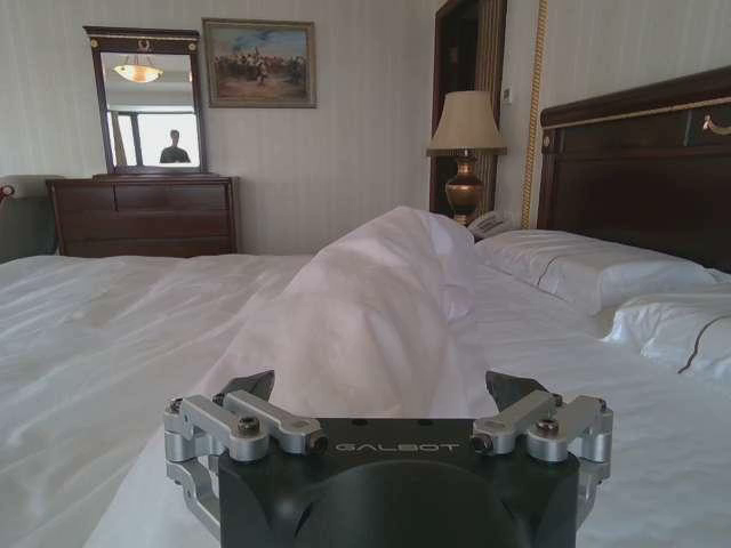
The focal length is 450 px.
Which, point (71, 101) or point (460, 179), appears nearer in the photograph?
point (460, 179)

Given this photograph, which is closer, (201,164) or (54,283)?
(54,283)

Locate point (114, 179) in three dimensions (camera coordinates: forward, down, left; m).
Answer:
(2.882, -0.640, 1.592)

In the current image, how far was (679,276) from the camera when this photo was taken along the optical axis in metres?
1.160

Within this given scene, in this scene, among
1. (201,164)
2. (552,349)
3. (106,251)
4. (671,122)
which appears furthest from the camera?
(201,164)

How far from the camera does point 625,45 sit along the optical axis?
1.534 meters

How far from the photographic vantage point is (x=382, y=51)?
3.392 meters

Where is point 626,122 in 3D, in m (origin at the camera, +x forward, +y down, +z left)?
(1.488, -0.524, -0.897)

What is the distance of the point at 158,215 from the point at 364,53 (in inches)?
76.24

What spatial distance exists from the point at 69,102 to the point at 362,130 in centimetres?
211.1

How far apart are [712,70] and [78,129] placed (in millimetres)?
3601

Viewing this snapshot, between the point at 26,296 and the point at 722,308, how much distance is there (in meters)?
1.537

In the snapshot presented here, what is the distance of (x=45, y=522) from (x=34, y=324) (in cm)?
62.0

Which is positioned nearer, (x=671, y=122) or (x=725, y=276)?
(x=725, y=276)

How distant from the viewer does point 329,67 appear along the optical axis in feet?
11.022

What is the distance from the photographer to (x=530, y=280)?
138.3 centimetres

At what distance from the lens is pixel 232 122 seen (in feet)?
10.953

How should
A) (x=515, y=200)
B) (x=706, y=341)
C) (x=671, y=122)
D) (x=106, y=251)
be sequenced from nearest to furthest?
1. (x=706, y=341)
2. (x=671, y=122)
3. (x=515, y=200)
4. (x=106, y=251)

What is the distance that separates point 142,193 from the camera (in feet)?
9.561

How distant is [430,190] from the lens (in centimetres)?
363.1

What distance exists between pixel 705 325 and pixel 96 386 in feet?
3.311

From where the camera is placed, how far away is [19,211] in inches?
107.07

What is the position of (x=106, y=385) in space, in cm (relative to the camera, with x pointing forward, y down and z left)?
(67.8, 16.4, 38.7)
